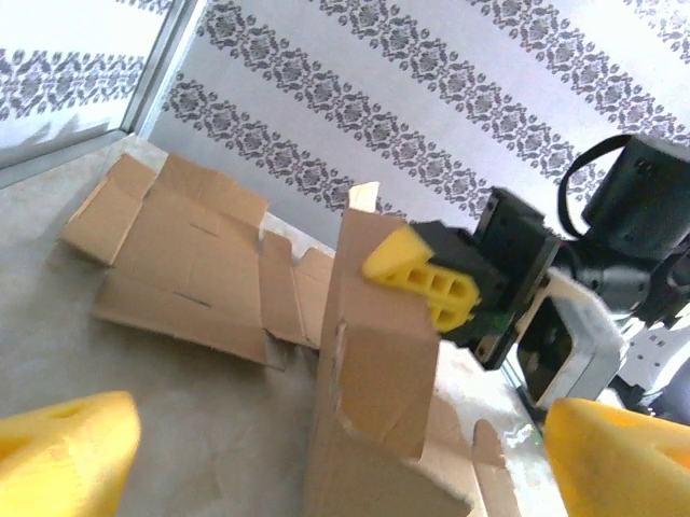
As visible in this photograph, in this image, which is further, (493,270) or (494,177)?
(494,177)

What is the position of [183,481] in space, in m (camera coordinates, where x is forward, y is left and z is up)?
(0.256, 0.094, -0.134)

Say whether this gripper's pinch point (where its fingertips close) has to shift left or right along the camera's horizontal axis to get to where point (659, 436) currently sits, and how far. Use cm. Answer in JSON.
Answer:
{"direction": "right", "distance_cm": 5.4}

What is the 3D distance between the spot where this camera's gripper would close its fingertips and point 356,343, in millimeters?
99

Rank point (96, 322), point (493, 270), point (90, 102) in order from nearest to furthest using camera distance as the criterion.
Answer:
point (493, 270), point (96, 322), point (90, 102)

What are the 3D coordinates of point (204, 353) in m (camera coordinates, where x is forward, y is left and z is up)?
(0.355, 0.112, -0.077)

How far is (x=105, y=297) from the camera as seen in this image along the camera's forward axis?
339mm

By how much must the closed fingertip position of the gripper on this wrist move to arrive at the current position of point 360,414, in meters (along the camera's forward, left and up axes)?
(0.098, -0.009, -0.035)

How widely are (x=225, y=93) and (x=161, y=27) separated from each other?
0.419ft

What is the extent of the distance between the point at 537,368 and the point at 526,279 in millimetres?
48

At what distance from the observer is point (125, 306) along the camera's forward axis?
1.128ft

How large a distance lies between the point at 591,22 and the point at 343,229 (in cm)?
64.9

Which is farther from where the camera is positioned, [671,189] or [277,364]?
[277,364]

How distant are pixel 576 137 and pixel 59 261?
0.790 metres

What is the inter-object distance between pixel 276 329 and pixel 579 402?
0.377m

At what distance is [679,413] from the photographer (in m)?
0.683

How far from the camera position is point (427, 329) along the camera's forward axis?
0.202 m

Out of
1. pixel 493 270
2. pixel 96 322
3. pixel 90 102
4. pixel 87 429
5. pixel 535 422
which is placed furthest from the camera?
pixel 535 422

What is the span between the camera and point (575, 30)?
2.189 ft

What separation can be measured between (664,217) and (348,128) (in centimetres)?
55.3

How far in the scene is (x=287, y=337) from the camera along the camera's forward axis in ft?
1.441

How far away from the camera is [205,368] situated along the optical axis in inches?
13.46

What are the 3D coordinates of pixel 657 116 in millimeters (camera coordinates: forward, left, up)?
(728, -554, 252)

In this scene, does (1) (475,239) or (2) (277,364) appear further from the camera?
(2) (277,364)

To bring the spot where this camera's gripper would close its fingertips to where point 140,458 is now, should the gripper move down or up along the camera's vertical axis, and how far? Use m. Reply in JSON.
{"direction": "down", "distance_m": 0.084}

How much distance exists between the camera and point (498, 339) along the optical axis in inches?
10.16

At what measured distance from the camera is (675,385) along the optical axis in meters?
0.714
